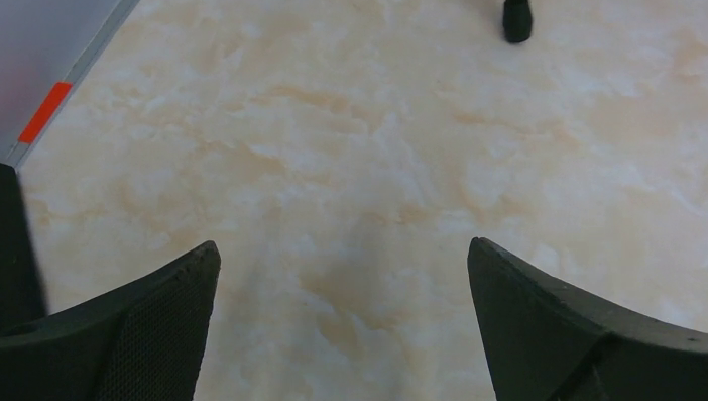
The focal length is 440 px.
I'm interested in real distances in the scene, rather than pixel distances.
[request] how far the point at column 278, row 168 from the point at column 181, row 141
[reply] 6.3 centimetres
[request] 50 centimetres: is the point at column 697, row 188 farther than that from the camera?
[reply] no
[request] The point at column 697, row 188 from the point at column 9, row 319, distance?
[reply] 36.0 centimetres
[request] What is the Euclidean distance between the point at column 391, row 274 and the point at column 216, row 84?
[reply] 16.3 centimetres
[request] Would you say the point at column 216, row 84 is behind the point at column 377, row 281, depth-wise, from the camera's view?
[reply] yes
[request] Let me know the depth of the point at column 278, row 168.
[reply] 25.1 centimetres
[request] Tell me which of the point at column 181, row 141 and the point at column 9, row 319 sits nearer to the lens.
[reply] the point at column 9, row 319
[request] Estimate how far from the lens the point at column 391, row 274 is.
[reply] 22.7 centimetres
